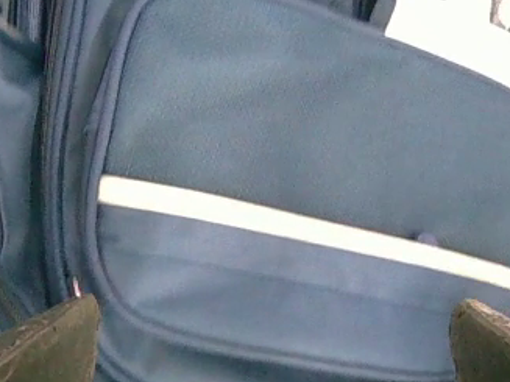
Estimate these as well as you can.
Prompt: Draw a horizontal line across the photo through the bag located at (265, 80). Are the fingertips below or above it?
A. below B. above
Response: A. below

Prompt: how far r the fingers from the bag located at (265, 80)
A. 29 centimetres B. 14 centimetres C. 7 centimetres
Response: B. 14 centimetres

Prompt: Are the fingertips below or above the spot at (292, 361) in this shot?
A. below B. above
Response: B. above

